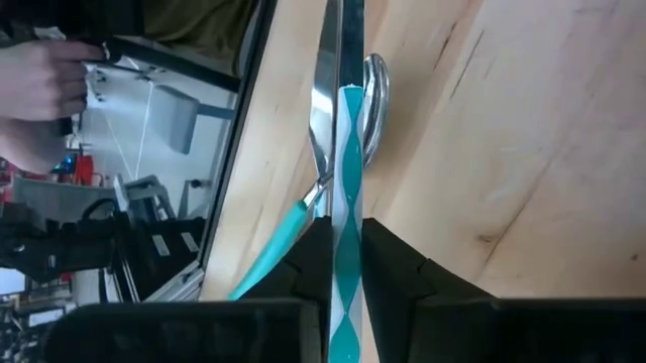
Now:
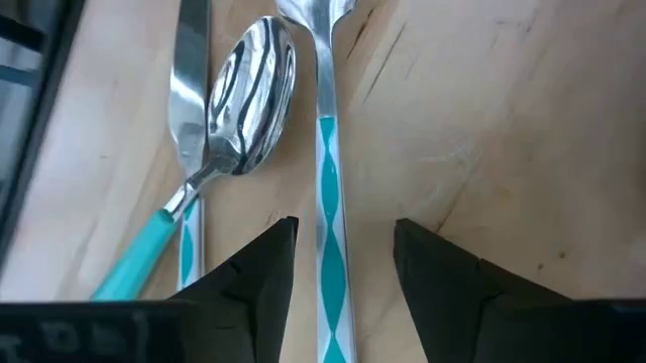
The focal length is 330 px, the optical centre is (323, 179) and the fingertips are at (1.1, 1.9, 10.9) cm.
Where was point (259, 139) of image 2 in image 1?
[366, 142]
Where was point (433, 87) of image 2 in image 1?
[508, 86]
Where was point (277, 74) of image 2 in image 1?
[375, 95]
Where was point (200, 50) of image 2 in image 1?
[331, 67]
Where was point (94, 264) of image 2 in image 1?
[261, 238]
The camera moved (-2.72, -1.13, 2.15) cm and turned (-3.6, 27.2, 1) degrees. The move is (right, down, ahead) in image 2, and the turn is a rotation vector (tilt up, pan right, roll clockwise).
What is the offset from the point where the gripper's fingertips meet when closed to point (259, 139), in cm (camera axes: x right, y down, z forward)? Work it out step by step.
Match in image 1: (366, 142)
Lens distortion: small
With the camera's turn undone = (366, 142) rotated by (3.6, -27.2, -1) degrees = (203, 118)
Parallax in x = 203 - 259 = -56 px
Pixels from centre = 203 - 323 = -120 px
Depth = (focal length * move right - pixels from centre * move ahead) / parallax = (330 * (-2.72) - (-120) * 2.15) / (-56) = (-897.6 - (-258)) / (-56) = -639.6 / (-56) = 11.4 cm
Right of the camera = (x - centre x) * depth / focal length = (259 - 323) * 11.4 / 330 = -2.2 cm
Down from the camera = (y - centre y) * depth / focal length = (139 - 179) * 11.4 / 330 = -1.4 cm
From the fingertips = (right, down, depth) - fingertips = (-2.2, -1.4, 11.4) - (1.1, 1.9, 10.9) = (-3.3, -3.3, 0.5) cm
Between the fingers? no
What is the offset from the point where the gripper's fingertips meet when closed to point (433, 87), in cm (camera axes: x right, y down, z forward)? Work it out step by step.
Match in image 1: (508, 86)
Lens distortion: small
With the camera's turn undone = (508, 86) rotated by (3.6, -27.2, -1) degrees = (335, 75)
Parallax in x = 335 - 433 = -98 px
Pixels from centre = 335 - 323 = 12 px
Depth = (focal length * move right - pixels from centre * move ahead) / parallax = (330 * (-2.72) - 12 * 2.15) / (-98) = (-897.6 - 25.8) / (-98) = -923.4 / (-98) = 9.4 cm
Right of the camera = (x - centre x) * depth / focal length = (433 - 323) * 9.4 / 330 = 3.1 cm
Down from the camera = (y - centre y) * depth / focal length = (87 - 179) * 9.4 / 330 = -2.6 cm
From the fingertips = (right, down, depth) - fingertips = (3.1, -2.6, 9.4) - (1.1, 1.9, 10.9) = (2.0, -4.5, -1.5) cm
Between the fingers? no
